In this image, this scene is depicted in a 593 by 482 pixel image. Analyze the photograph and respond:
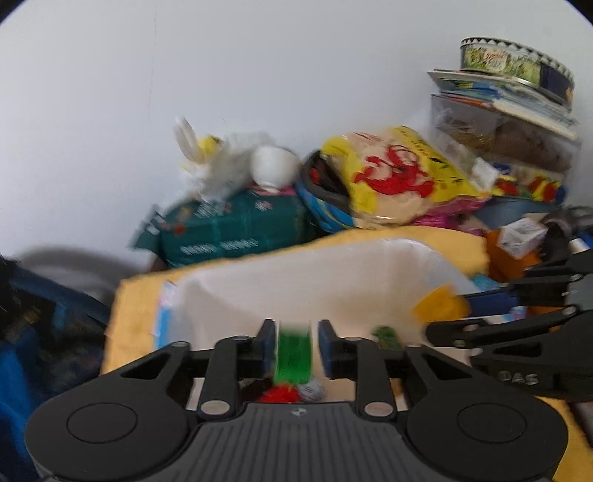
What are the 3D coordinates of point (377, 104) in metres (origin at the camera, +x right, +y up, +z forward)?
(0.187, 0.355, 0.540)

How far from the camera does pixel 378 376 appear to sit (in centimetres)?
7.5

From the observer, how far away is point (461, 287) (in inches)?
9.18

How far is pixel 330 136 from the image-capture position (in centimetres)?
57.6

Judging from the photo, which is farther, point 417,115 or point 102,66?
point 417,115

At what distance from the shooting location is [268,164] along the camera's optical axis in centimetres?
48.9

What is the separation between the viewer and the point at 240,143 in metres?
0.464

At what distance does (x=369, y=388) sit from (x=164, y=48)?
2.106ft

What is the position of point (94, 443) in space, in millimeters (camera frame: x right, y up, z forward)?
(-44, -40, 38)

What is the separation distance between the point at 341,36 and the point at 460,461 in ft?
2.133

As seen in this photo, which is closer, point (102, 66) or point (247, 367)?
point (247, 367)

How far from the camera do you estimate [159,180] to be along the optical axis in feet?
1.888

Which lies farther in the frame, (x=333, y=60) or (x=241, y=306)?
(x=333, y=60)

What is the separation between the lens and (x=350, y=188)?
0.432 metres

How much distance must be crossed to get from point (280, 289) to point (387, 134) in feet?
1.219

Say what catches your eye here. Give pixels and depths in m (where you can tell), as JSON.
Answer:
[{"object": "blurred green block", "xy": [294, 356], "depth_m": 0.134}, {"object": "whole round tin", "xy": [517, 62]}]

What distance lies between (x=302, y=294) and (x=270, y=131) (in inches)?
16.18

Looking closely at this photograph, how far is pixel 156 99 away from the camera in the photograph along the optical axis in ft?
1.513
